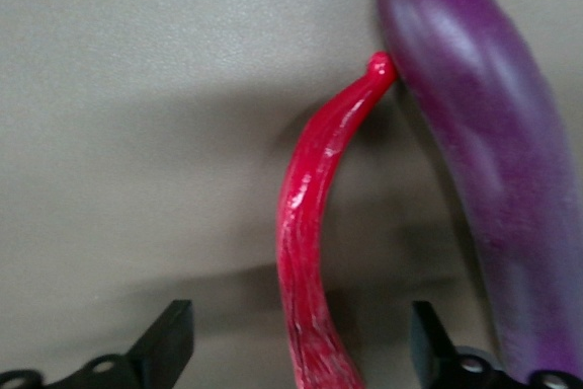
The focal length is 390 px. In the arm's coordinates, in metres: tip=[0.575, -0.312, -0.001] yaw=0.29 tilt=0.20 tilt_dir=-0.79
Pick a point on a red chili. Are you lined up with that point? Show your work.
Red chili: at (327, 377)
Where the gripper would land: (302, 311)
Gap right in the picture ≈ 0.008 m
Gap up in the picture ≈ -0.021 m
Picture right, in the arm's axes = (cos(yaw), sin(yaw)) = (cos(0.29), sin(0.29)) = (0.958, 0.286)
Picture up, in the arm's axes = (-sin(yaw), cos(yaw)) = (-0.286, 0.958)
Move = gap right × picture right + gap up × picture up = 0.008 × (0.958, 0.286) + (-0.021) × (-0.286, 0.958) = (0.014, -0.018) m
Goal = tip + move = (0.575, -0.312) + (0.014, -0.018) = (0.589, -0.330) m
Length of the move = √(0.014² + (-0.018)²) = 0.023 m
Lined up (within 0.02 m)? 0.023 ≥ 0.02, so no
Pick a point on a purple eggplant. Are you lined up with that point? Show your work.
Purple eggplant: at (464, 62)
Where the gripper would land: (302, 311)
Gap right in the picture ≈ 0.054 m
Gap up in the picture ≈ 0.100 m
Picture right, in the arm's axes = (cos(yaw), sin(yaw)) = (cos(0.29), sin(0.29)) = (0.958, 0.286)
Picture up, in the arm's axes = (-sin(yaw), cos(yaw)) = (-0.286, 0.958)
Move = gap right × picture right + gap up × picture up = 0.054 × (0.958, 0.286) + 0.100 × (-0.286, 0.958) = (0.023, 0.111) m
Goal = tip + move = (0.575, -0.312) + (0.023, 0.111) = (0.598, -0.201) m
Length of the move = √(0.023² + 0.111²) = 0.113 m
Lined up (within 0.02 m)? 0.113 ≥ 0.02, so no
